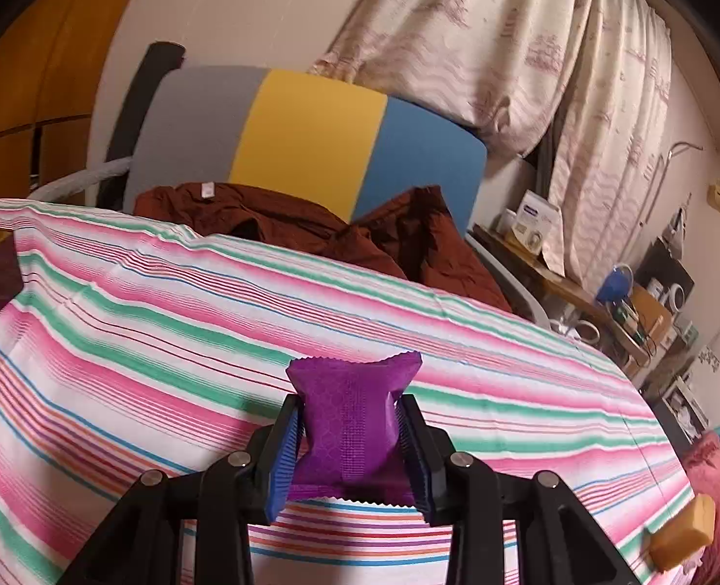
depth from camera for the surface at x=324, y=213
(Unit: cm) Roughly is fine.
80 cm
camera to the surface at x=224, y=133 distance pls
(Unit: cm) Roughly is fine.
72 cm
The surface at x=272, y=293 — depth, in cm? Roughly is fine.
26 cm
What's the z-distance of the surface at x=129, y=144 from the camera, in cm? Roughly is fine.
72 cm
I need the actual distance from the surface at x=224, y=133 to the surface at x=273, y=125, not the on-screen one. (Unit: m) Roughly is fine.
0.15 m
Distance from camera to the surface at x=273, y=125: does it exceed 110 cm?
nope
